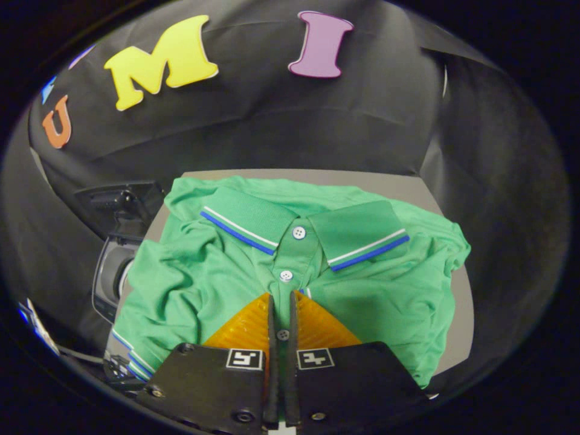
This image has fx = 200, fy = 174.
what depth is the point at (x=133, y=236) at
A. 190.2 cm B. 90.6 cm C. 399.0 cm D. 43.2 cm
D. 43.2 cm

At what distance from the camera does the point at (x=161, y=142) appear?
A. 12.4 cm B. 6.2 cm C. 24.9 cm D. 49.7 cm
D. 49.7 cm

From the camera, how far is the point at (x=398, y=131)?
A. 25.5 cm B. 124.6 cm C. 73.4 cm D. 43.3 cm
D. 43.3 cm

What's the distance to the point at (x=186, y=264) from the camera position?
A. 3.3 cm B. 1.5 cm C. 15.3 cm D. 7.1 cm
C. 15.3 cm

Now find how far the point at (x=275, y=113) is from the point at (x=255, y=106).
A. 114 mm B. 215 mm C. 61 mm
C. 61 mm

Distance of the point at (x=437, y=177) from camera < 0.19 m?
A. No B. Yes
A. No

